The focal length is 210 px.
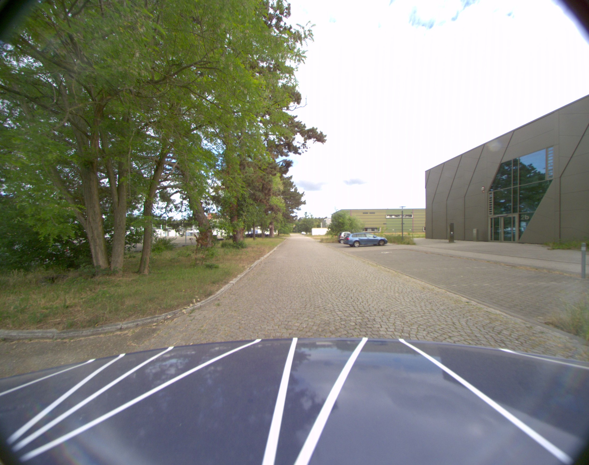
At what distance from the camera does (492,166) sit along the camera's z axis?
19992 mm

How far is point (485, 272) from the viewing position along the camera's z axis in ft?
27.4

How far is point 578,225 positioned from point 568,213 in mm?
1007

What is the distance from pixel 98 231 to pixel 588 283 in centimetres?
1459

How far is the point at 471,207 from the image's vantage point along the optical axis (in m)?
22.5

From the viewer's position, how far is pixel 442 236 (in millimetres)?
26810

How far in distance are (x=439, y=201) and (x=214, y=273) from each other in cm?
3042

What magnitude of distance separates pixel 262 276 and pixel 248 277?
0.57 metres

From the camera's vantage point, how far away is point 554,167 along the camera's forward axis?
1527cm

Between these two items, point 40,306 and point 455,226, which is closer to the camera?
point 40,306

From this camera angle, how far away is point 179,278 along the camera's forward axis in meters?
6.68

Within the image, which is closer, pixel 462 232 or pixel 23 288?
pixel 23 288

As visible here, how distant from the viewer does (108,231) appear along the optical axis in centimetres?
710

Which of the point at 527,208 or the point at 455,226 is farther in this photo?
the point at 527,208

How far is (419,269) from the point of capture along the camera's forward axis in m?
9.27

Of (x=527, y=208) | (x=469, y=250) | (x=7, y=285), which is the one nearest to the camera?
(x=7, y=285)

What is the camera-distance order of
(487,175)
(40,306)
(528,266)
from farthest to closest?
(487,175) > (528,266) > (40,306)

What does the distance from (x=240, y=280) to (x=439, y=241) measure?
25506 millimetres

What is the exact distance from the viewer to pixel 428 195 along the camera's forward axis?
1173 inches

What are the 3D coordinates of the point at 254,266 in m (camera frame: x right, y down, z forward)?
(-1.98, 1.53, 10.02)

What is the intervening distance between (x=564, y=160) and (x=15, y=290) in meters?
28.3

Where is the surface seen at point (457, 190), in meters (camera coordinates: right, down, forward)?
(19.13, -5.24, 24.42)

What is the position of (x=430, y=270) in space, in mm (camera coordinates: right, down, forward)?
(5909, 1568, 9090)
